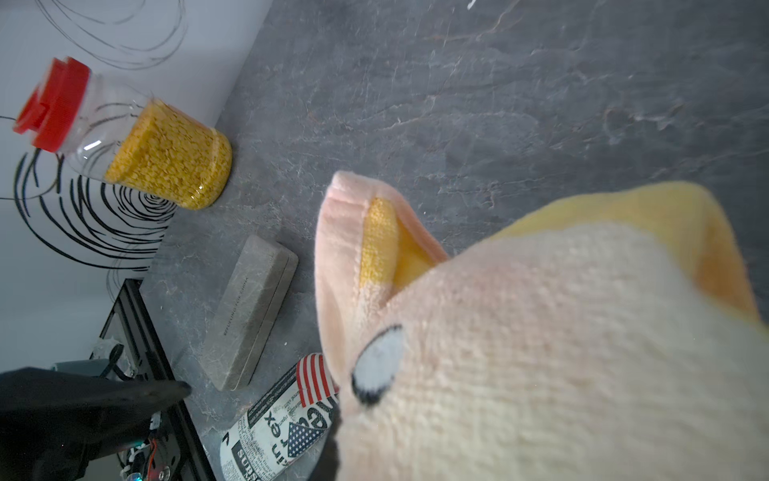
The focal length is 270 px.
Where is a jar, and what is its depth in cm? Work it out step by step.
Pixel: (124, 137)
Edge pixels: (106, 182), (148, 93)
Size in pixels = sqrt((148 - 106)^2 + (182 - 93)^2) = 98 px
Physical size: about 12.8 cm
Distance = focal length * physical size / size in pixels = 270 * 12.8 / 98 = 35.3 cm
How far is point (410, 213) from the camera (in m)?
0.098
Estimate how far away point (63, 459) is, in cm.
14.8
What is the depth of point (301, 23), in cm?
44.4
